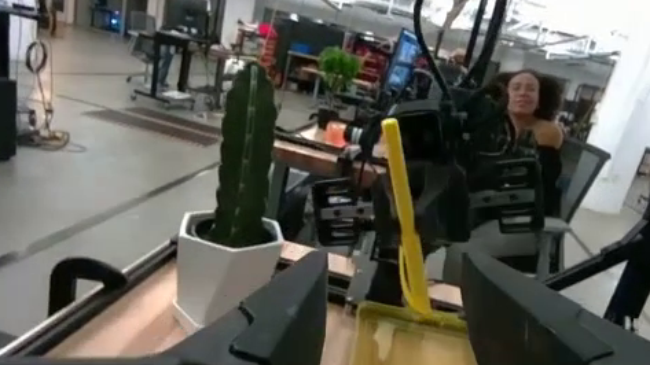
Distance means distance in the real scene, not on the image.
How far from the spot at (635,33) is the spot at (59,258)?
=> roughly 5.48 m
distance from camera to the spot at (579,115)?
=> roughly 5.08 m
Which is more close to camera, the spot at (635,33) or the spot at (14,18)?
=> the spot at (14,18)
